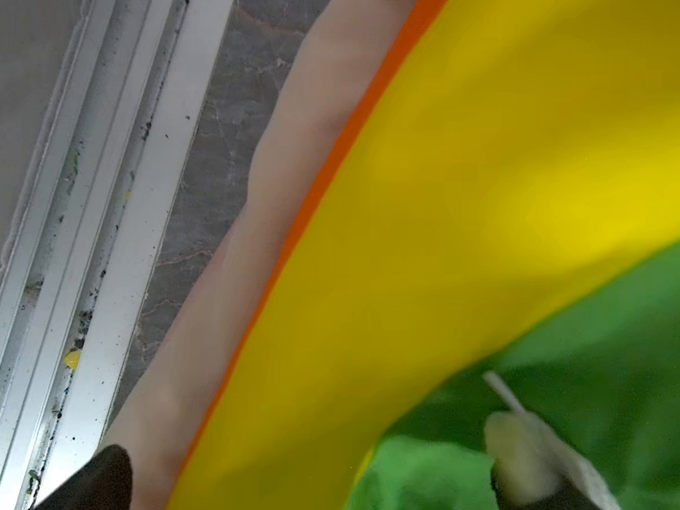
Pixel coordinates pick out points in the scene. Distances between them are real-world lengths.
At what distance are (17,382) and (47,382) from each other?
22mm

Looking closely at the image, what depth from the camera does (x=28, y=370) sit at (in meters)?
0.20

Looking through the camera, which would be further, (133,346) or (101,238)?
(101,238)

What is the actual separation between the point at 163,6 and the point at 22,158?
10.3 cm

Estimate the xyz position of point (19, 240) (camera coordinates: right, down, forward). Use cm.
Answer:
(-17.2, -0.7, 19.5)

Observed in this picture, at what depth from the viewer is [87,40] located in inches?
7.73

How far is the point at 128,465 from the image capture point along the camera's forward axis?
3.64 inches

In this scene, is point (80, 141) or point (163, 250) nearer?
point (163, 250)

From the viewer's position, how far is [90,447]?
17.8 centimetres

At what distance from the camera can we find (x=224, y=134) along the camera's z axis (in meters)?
0.18

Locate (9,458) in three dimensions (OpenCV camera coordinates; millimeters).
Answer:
(-172, 99, 188)

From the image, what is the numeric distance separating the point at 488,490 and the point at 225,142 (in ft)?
0.53

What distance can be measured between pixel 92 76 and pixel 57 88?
0.02 m

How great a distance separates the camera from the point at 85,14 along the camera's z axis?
0.20 metres

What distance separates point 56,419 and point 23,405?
25 millimetres

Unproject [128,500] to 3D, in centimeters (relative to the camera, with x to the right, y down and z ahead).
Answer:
(-5.3, 5.7, 9.2)

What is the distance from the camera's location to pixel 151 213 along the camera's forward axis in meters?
0.18

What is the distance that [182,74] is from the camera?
185mm

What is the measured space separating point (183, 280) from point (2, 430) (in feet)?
0.43

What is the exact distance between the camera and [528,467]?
0.282 feet

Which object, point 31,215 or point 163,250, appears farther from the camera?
point 31,215
